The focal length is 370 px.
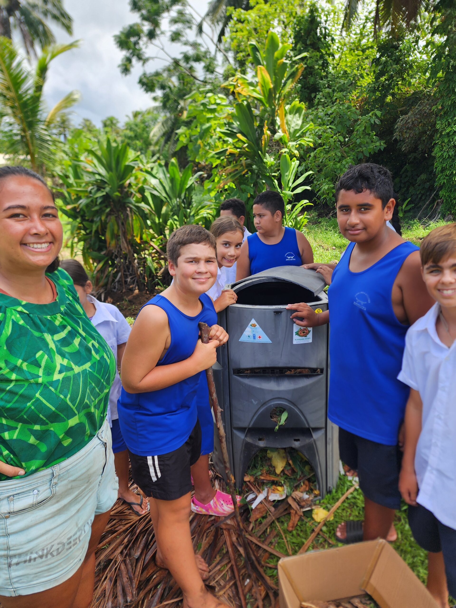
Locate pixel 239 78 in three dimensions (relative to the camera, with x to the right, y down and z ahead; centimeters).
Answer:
(17, -320, 526)

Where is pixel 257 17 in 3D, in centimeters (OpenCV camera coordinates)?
(89, -872, 1126)

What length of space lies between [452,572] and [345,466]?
1.32 metres

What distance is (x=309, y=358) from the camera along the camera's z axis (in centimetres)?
204

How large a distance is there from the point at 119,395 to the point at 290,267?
50.5 inches

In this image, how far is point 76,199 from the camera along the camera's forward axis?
5.96 meters

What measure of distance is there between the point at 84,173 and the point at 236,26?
9.54m

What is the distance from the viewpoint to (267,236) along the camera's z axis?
2.98m

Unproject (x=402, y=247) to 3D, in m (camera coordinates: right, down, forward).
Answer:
(0.70, -0.23, 1.48)

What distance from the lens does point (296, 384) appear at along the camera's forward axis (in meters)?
2.05

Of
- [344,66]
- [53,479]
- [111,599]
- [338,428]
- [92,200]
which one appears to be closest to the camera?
[53,479]

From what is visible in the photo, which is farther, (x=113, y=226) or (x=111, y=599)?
(x=113, y=226)

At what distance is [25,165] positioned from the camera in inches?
356

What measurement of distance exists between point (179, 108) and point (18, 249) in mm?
20904

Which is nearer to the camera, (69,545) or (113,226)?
(69,545)

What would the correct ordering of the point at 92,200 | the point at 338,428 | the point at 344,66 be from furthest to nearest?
1. the point at 344,66
2. the point at 92,200
3. the point at 338,428

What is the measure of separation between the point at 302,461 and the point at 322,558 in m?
0.93

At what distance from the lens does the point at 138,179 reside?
6.27 metres

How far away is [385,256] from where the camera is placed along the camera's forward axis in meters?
1.49

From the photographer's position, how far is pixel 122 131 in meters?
29.4

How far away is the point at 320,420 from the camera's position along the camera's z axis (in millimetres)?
2127

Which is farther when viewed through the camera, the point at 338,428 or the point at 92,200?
the point at 92,200

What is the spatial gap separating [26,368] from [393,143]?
737cm
